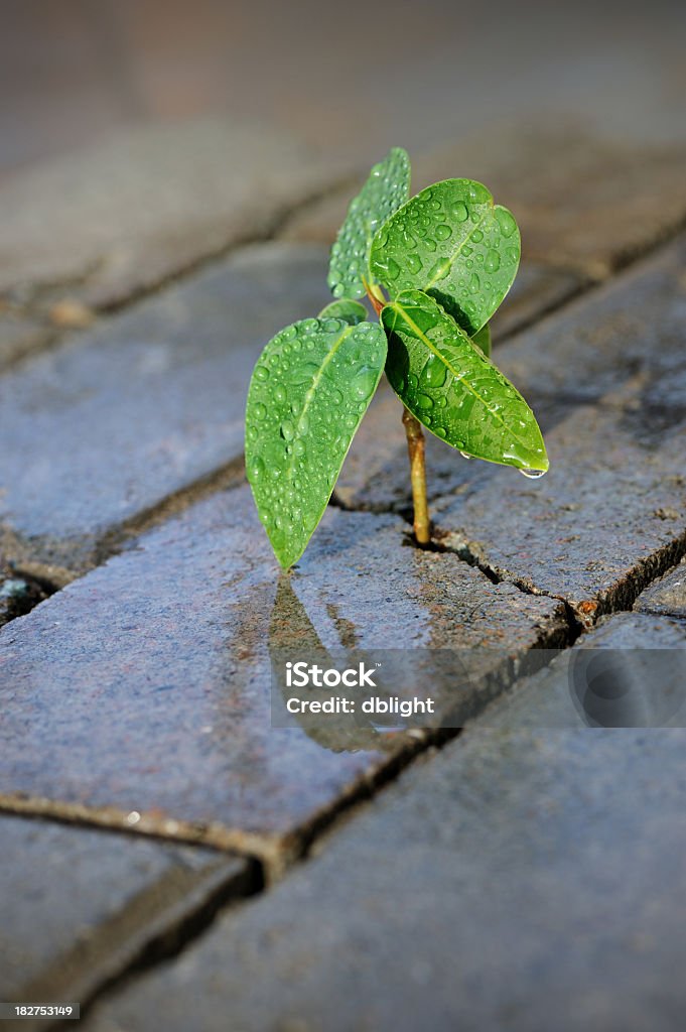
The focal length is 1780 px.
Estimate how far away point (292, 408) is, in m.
0.480
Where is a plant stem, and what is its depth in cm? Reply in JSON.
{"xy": [417, 476], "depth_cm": 52.3}
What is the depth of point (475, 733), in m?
0.452
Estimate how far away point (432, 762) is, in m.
0.444
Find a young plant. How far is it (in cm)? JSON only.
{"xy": [406, 343], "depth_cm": 48.3}
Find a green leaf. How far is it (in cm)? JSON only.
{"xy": [305, 422], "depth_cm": 47.8}
